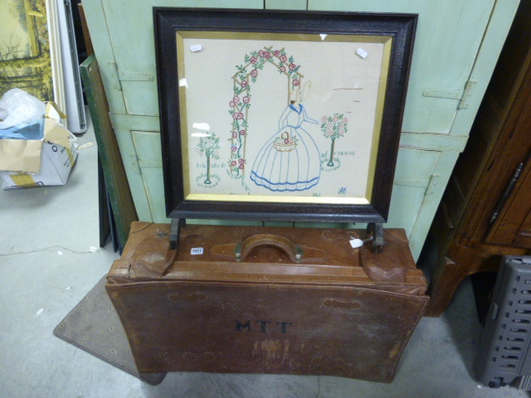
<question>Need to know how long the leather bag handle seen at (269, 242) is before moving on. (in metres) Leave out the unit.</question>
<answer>0.14</answer>
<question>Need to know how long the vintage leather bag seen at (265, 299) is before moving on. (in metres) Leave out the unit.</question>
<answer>0.70</answer>
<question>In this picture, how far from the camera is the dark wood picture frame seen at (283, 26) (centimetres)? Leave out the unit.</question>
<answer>111</answer>
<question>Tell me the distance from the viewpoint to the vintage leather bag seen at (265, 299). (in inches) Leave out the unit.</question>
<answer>48</answer>
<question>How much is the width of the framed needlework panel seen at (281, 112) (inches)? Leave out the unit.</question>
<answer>20</answer>
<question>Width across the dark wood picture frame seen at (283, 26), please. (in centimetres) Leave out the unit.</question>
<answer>50</answer>
